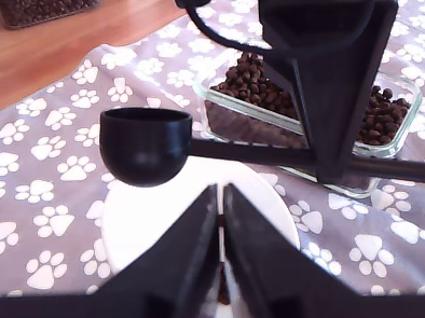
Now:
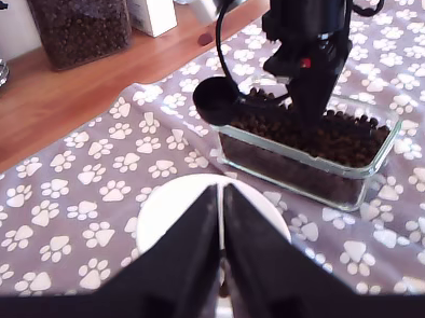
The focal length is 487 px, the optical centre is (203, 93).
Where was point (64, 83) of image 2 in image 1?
[19, 42]
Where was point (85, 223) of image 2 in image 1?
[38, 207]
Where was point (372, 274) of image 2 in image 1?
[390, 275]
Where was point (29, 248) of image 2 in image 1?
out of view
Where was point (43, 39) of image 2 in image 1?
out of view
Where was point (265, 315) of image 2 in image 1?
on the gripper
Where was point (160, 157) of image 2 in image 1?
hidden
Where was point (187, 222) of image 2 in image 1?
on the gripper
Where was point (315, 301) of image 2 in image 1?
on the gripper
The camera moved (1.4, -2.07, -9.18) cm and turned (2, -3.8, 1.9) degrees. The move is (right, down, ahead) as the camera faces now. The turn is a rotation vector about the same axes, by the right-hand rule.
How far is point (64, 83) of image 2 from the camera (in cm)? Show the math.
Same point in image 1: (19, 42)
Lens distortion: small
Corrected for the turn = (19, 42) rotated by (-2, 3.8, -1.9) degrees = (54, 66)
Disparity in y = 66 − 83 = -17 px
Pixels from centre = 66 − 93 = -27 px
Depth = (focal length × move down − pixels from centre × move ahead) ÷ disparity = (487 × (-2.07) − (-27) × (-9.18)) ÷ (-17) = (-1008.09 − 247.86) ÷ (-17) = -1255.95 ÷ (-17) = 73.9 cm
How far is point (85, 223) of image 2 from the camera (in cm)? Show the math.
Same point in image 1: (38, 207)
Lens distortion: small
Corrected for the turn = (38, 207) rotated by (-2, 3.8, -1.9) degrees = (76, 227)
Disparity in x = 76 − 85 = -9 px, too small to triangulate
Depth ≈ 52.0 cm
